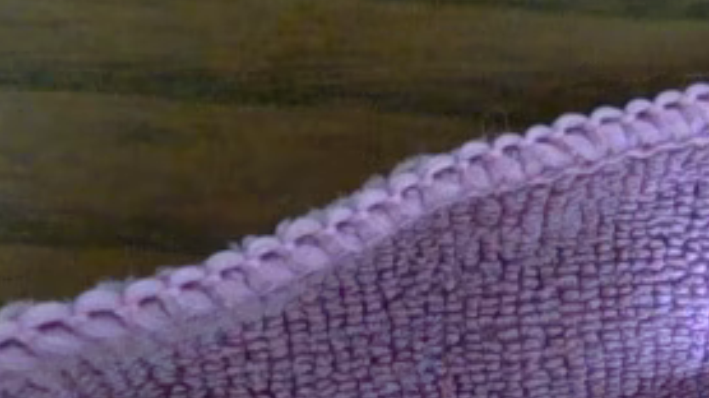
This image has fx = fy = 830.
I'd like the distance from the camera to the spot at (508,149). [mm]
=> 77 mm.
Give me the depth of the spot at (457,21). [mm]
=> 74 mm.
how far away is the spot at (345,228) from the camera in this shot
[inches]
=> 3.1 in.
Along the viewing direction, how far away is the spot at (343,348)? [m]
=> 0.081 m.
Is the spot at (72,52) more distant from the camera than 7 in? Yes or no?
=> No.
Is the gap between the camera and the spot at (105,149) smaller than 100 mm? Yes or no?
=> Yes.
